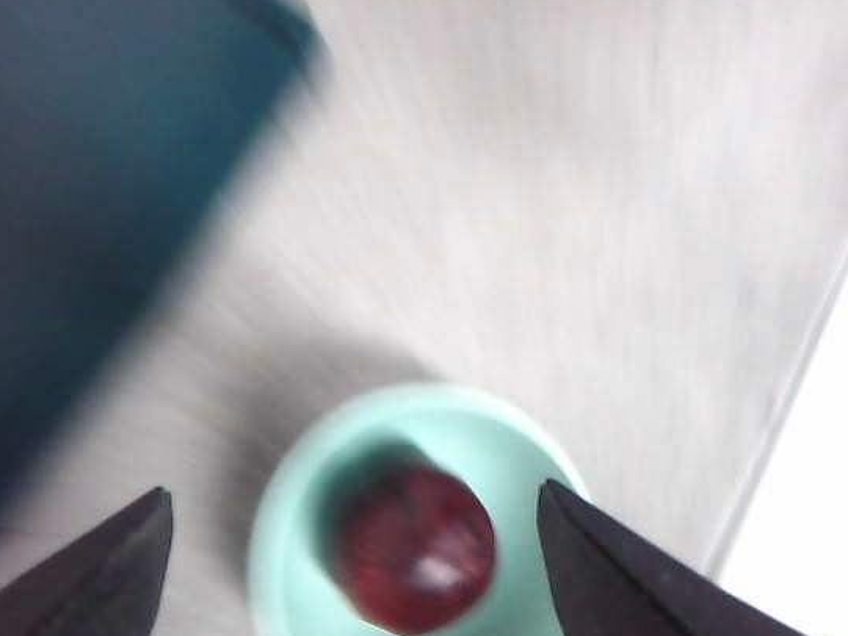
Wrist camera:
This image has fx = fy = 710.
The approach depth from the fingertips to the round glossy dark maroon plum is about 9.5 cm.
Depth aside, aligning with the round glossy dark maroon plum needs a move of 1.8 cm right and 7.8 cm down.
